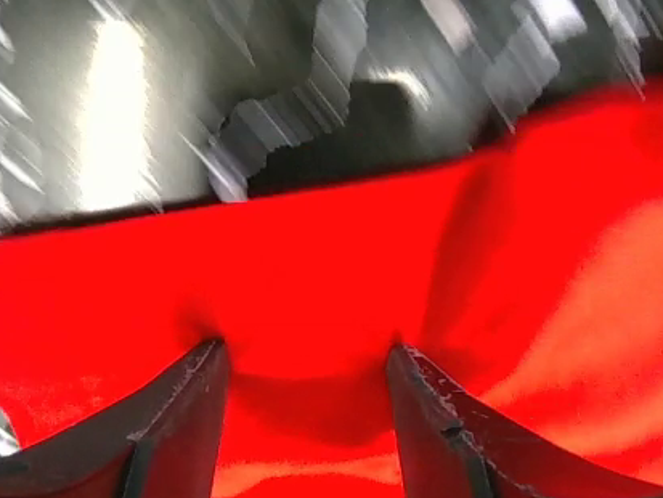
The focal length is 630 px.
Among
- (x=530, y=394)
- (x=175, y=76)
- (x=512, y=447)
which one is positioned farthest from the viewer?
(x=530, y=394)

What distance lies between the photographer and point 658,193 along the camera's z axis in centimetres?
13.4

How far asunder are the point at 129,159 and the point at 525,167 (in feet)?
0.274

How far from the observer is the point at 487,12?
0.128 metres

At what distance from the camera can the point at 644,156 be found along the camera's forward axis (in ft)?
0.438

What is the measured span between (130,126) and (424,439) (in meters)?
0.085

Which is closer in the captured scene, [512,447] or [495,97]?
[512,447]

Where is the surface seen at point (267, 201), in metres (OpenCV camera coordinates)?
(-0.014, -0.010, 0.135)

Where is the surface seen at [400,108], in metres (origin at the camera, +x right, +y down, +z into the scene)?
(0.014, -0.029, 0.133)

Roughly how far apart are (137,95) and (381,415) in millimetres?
93

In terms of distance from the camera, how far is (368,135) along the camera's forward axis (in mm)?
134

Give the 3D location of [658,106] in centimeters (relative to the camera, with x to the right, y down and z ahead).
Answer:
(6.7, -2.9, 13.1)

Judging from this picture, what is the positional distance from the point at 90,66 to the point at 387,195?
0.216 ft

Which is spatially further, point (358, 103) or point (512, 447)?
point (358, 103)

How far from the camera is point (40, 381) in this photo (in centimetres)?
14.5

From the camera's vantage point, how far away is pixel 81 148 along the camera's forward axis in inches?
5.15

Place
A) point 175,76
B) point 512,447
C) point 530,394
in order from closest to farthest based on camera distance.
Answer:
point 512,447, point 175,76, point 530,394

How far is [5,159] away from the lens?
130 mm

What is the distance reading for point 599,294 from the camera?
14.1 cm

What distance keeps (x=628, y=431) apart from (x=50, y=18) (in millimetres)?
161

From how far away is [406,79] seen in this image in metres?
0.131

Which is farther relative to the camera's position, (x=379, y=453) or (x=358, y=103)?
(x=379, y=453)

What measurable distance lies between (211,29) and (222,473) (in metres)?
0.105
